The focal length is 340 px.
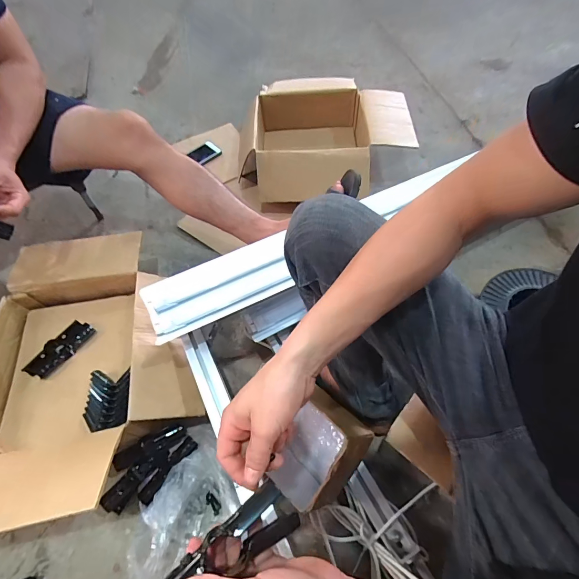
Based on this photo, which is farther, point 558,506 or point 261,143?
point 261,143

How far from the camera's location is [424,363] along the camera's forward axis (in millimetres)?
408

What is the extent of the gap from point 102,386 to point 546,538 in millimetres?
681

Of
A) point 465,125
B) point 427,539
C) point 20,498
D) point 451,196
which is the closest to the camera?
point 451,196

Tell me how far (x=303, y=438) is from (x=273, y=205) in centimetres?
62.0

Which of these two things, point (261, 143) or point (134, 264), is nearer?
point (134, 264)

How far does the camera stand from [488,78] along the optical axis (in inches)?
48.47

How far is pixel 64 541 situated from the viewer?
60.7 cm

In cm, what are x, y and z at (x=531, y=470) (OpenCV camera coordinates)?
(25.1, 18.8, 34.1)

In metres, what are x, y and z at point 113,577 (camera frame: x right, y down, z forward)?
(-0.302, 0.494, 0.578)

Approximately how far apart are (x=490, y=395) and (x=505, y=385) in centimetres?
2.3

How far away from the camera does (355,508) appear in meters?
0.572

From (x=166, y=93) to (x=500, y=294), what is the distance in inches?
52.76

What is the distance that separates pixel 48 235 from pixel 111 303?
1.542ft

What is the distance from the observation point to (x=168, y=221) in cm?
100.7

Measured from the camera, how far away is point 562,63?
4.389ft

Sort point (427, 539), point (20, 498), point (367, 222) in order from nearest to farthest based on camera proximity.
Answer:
point (367, 222), point (20, 498), point (427, 539)

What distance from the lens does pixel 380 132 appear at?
3.001ft

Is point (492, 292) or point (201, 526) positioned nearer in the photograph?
point (201, 526)

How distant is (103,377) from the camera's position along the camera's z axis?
0.651 meters

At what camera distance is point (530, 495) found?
33.6 cm

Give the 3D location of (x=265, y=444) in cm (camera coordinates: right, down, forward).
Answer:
(-2.1, 14.0, 30.3)

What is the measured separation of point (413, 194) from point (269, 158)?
419 millimetres
